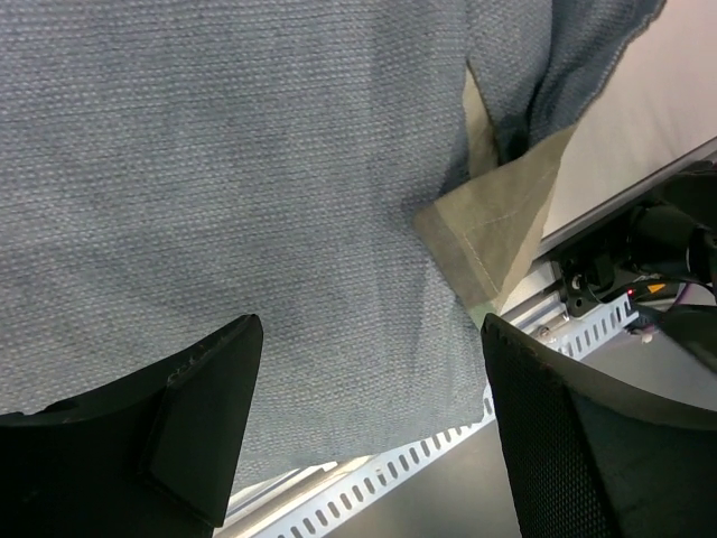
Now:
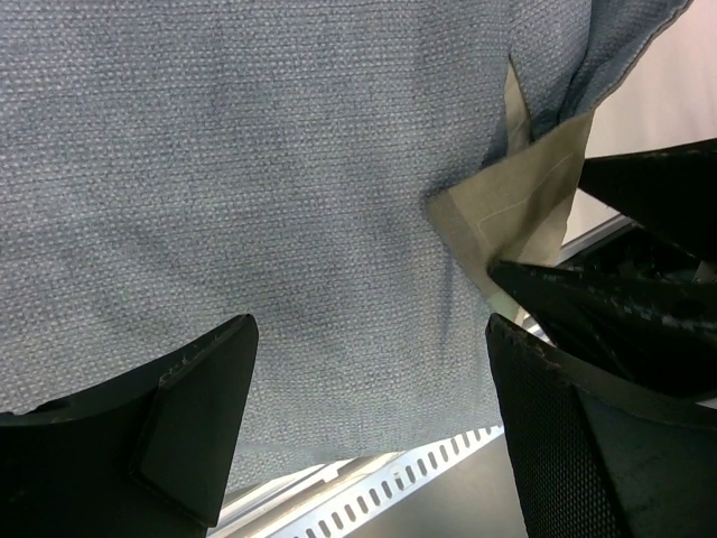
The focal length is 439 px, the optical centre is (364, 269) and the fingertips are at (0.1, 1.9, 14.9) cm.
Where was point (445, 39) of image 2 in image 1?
[400, 49]
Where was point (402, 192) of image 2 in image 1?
[364, 204]
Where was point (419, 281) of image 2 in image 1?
[386, 292]
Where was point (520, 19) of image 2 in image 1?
[477, 25]
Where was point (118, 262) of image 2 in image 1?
[76, 287]
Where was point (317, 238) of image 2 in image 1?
[280, 252]
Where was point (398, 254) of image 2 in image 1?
[361, 264]
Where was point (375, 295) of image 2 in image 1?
[340, 305]
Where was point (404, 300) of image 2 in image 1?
[371, 309]
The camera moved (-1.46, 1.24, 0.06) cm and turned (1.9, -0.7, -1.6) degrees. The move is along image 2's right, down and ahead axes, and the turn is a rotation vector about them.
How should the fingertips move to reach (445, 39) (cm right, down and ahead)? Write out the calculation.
Same point in image 1: (400, 49)
Lens distortion: small
Corrected for the turn = (400, 49) rotated by (-1.9, 0.7, 1.6) degrees = (411, 68)
Disparity in x = 411 - 445 = -34 px
Pixels from centre = 411 - 364 = 47 px
Depth = (focal length * move right - pixels from centre * move ahead) / disparity = (439 * (-1.46) - 47 * 0.06) / (-34) = (-640.94 - 2.82) / (-34) = -643.76 / (-34) = 18.9 cm
Right of the camera = (x - centre x) * depth / focal length = (445 - 364) * 18.9 / 439 = 3.5 cm
Down from the camera = (y - centre y) * depth / focal length = (39 - 269) * 18.9 / 439 = -9.9 cm
From the fingertips = (right, down, depth) - fingertips = (3.5, -9.9, 18.9) - (0.1, 1.9, 14.9) = (3.4, -11.8, 4.0) cm
If I closed now, would that point be between the fingertips? no
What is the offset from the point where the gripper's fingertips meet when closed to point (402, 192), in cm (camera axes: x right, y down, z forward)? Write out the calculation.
Same point in image 1: (364, 204)
Lens distortion: small
Corrected for the turn = (364, 204) rotated by (-1.9, 0.7, 1.6) degrees = (371, 219)
Disparity in x = 371 - 402 = -31 px
Pixels from centre = 371 - 364 = 7 px
Depth = (focal length * move right - pixels from centre * move ahead) / disparity = (439 * (-1.46) - 7 * 0.06) / (-31) = (-640.94 - 0.42) / (-31) = -641.36 / (-31) = 20.7 cm
Right of the camera = (x - centre x) * depth / focal length = (402 - 364) * 20.7 / 439 = 1.8 cm
Down from the camera = (y - centre y) * depth / focal length = (192 - 269) * 20.7 / 439 = -3.6 cm
From the fingertips = (right, down, depth) - fingertips = (1.8, -3.6, 20.7) - (0.1, 1.9, 14.9) = (1.7, -5.5, 5.8) cm
If I closed now, would that point be between the fingertips? no
